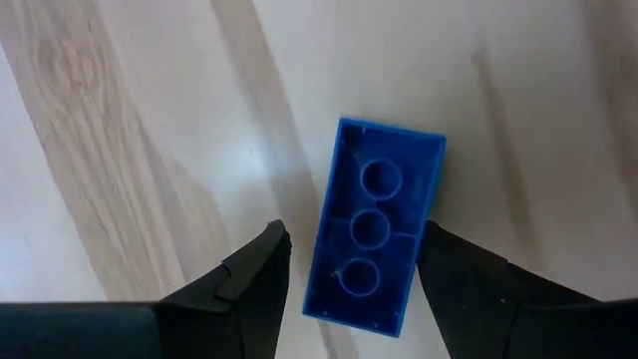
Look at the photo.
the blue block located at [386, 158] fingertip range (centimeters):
3.1
